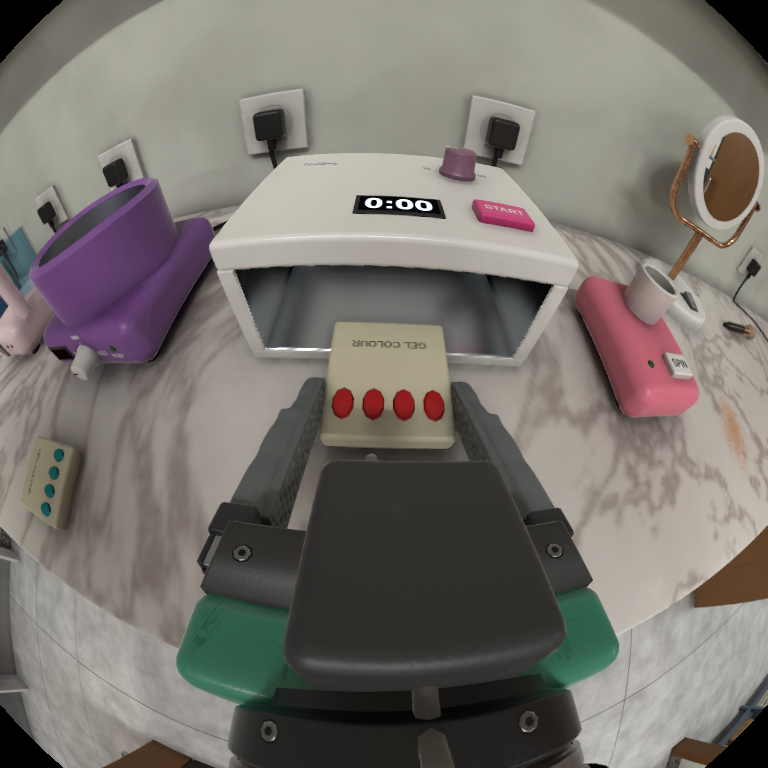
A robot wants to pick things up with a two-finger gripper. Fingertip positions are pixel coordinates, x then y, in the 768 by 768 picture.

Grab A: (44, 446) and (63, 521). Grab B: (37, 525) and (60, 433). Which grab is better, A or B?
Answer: B

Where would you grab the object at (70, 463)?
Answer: [[40, 527], [66, 435]]

